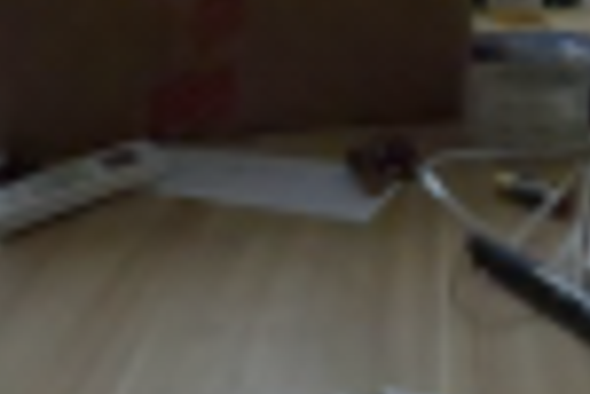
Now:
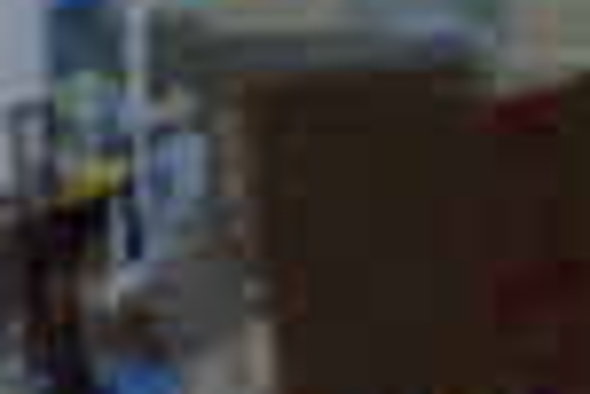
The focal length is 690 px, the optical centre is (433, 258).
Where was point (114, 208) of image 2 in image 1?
hidden
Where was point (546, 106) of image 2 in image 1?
out of view
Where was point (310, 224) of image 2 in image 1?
out of view
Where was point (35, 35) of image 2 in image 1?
out of view
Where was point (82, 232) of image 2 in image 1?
out of view
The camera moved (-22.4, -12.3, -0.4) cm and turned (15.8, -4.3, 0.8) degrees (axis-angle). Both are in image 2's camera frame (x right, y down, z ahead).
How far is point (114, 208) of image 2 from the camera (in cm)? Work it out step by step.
In image 1: hidden, so can't triangulate
Depth ≈ 286.2 cm
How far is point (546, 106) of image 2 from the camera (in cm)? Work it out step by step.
In image 1: out of view, so can't triangulate
Depth ≈ 47.6 cm
